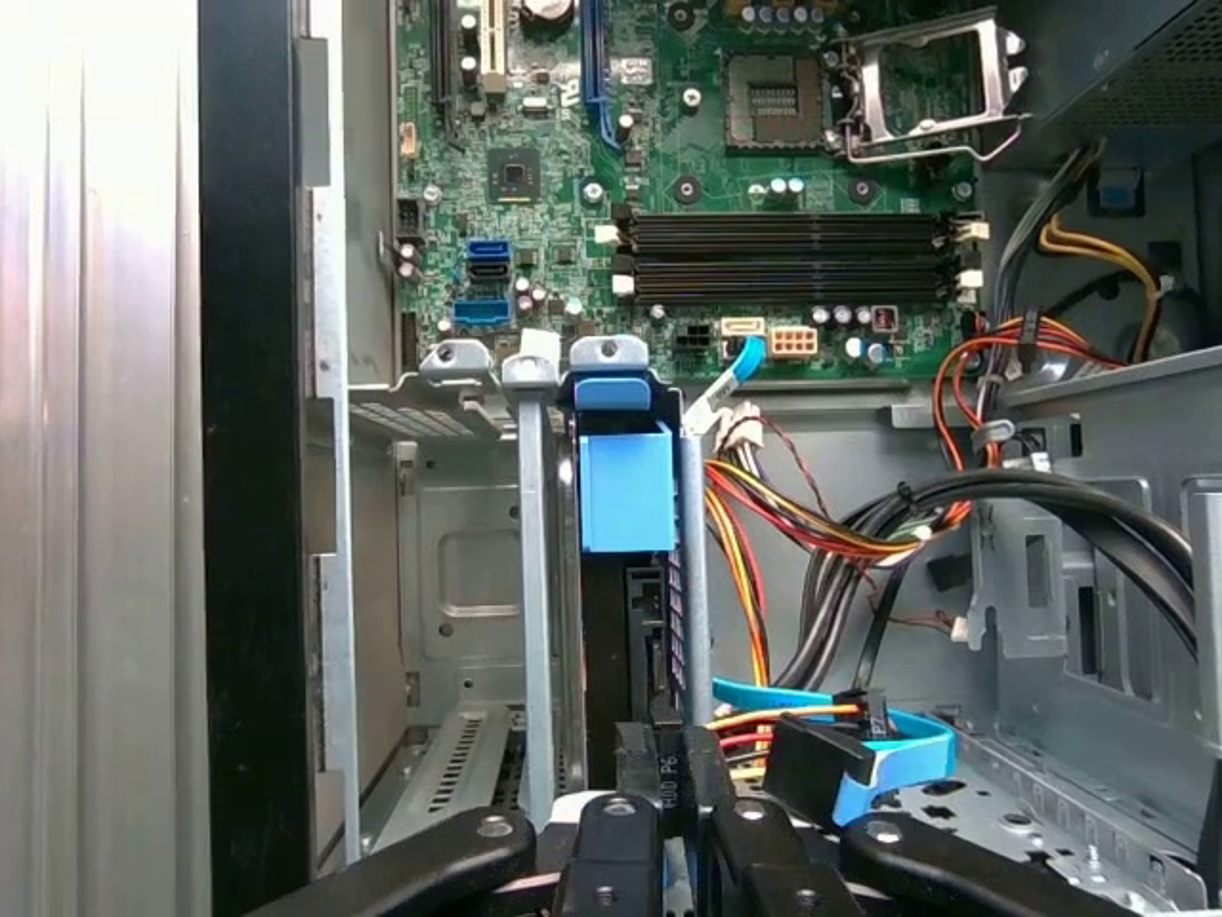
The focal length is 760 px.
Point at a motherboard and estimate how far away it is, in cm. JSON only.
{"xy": [631, 167], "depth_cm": 32.4}
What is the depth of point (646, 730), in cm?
16.3
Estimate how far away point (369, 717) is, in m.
0.253
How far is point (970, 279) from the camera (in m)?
0.308
